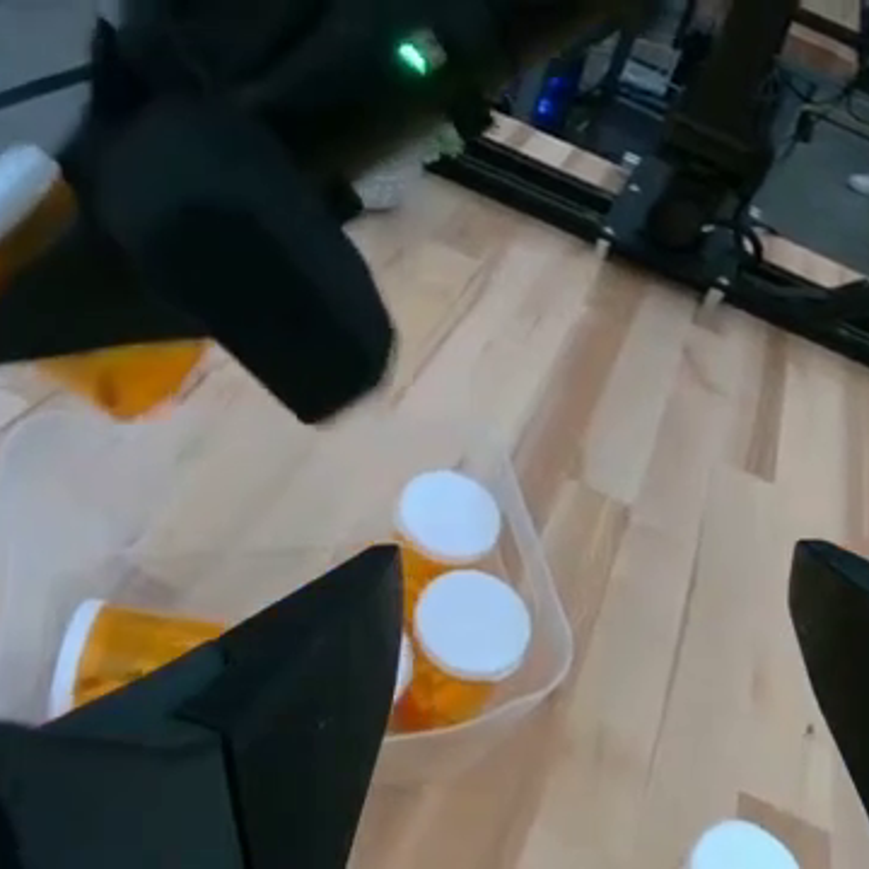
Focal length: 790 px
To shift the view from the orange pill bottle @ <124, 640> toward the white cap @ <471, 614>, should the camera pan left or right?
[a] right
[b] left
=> [a]
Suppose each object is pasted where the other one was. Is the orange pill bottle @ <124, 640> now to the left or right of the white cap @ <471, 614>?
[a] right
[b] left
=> [a]
